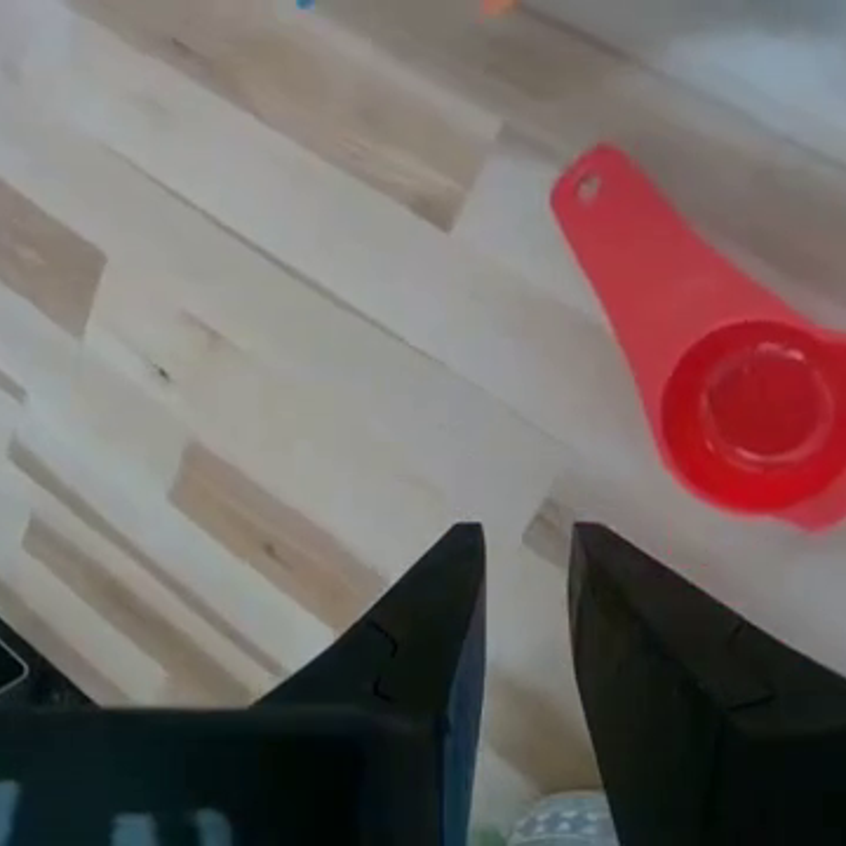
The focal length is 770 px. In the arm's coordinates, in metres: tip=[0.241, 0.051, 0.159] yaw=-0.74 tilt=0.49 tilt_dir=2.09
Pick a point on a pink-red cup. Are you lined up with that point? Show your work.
Pink-red cup: at (755, 412)
Going straight down, the gripper lands at: (711, 392)
Gap right in the image ~ 0.014 m
Gap up in the image ~ -0.005 m
Image right, in the arm's axes = (cos(yaw), sin(yaw)) = (cos(-0.74), sin(-0.74)) = (0.738, -0.674)
Image up, in the arm's axes = (-sin(yaw), cos(yaw)) = (0.674, 0.738)
Move = gap right * image right + gap up * image up = 0.014 * (0.738, -0.674) + (-0.005) * (0.674, 0.738) = (0.007, -0.013) m
New position = tip + move = (0.241, 0.051) + (0.007, -0.013) = (0.248, 0.038) m
Length of the move = sqrt(0.007**2 + (-0.013)**2) = 0.015 m
Lined up (within 0.02 m)? 0.015 < 0.02, so yes
